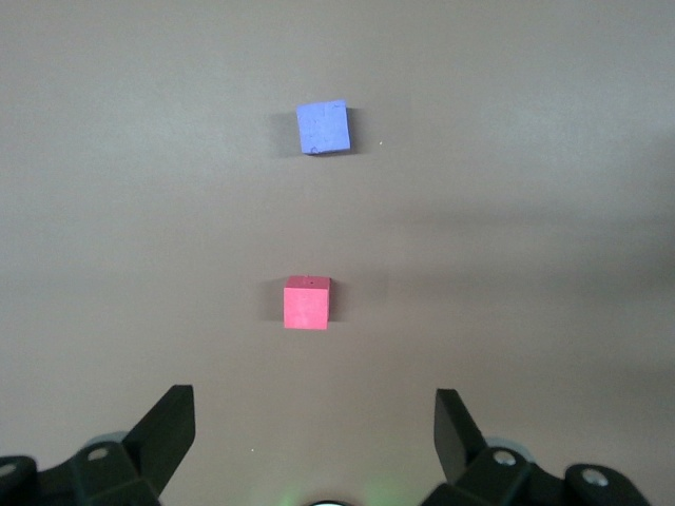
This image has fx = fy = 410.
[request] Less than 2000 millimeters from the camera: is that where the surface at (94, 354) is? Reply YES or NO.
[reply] YES
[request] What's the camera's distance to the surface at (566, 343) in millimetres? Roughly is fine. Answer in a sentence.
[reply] Its depth is about 628 millimeters.
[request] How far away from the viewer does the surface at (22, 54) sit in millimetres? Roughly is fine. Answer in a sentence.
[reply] I'd estimate 549 millimeters.
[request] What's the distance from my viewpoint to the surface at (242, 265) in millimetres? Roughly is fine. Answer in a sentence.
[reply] I'd say 609 millimeters.
